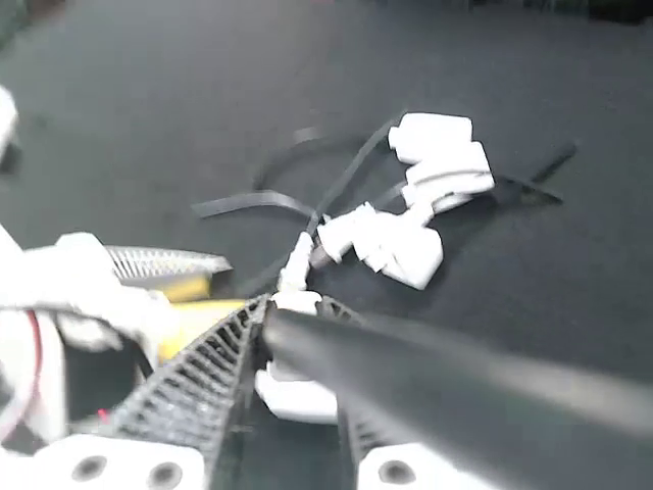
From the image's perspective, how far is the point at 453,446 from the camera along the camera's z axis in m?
0.073

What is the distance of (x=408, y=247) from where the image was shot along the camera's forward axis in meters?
0.270

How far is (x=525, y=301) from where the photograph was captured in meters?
0.253

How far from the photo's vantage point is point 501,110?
0.326 m

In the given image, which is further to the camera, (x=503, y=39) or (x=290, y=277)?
(x=503, y=39)

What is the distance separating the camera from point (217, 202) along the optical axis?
0.337m

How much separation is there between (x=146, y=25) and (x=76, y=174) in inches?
7.88

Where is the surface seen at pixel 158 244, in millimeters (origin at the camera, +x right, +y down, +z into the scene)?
(-115, 4, 329)

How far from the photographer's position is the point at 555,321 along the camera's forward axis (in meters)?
0.244

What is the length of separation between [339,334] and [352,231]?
7.22 inches

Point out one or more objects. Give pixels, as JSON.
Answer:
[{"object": "dark bar", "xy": [459, 377]}]

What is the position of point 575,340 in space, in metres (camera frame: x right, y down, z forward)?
(0.130, 0.052, 0.237)

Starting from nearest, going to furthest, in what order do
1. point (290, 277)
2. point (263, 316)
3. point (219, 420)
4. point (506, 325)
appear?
point (219, 420) < point (263, 316) < point (506, 325) < point (290, 277)

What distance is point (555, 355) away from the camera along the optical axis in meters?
0.235

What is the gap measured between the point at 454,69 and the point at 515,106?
5.9 centimetres

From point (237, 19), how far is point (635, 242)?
391mm

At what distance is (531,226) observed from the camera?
0.275m

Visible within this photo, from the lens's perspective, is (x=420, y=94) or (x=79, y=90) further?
(x=79, y=90)
